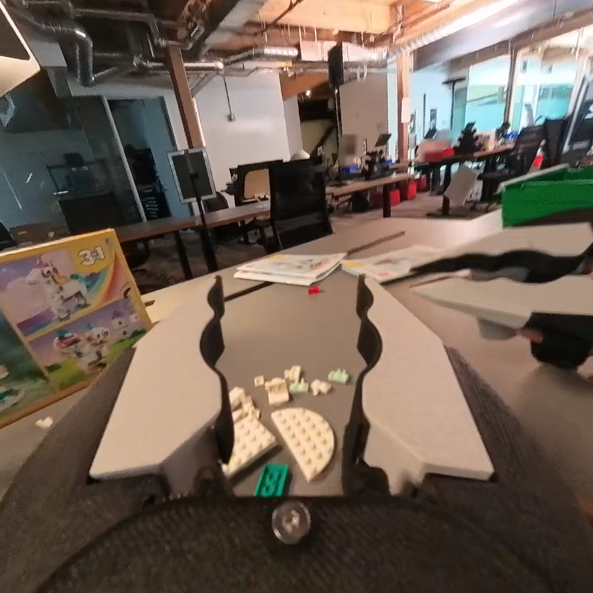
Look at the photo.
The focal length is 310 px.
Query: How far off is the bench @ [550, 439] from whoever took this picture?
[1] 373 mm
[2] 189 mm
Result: [2]
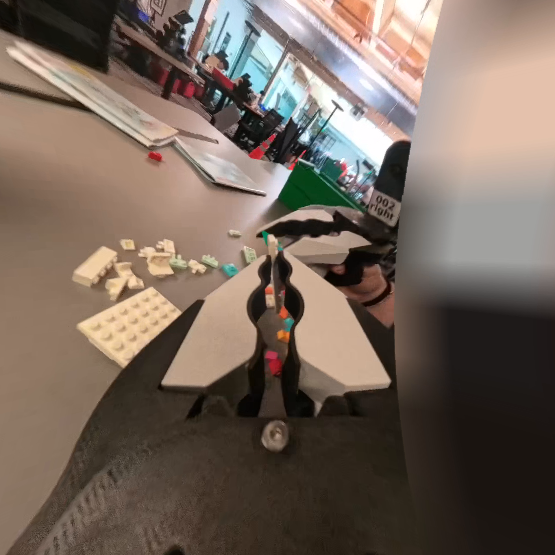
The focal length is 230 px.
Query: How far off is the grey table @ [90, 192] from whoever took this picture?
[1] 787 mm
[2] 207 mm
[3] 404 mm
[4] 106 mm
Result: [2]
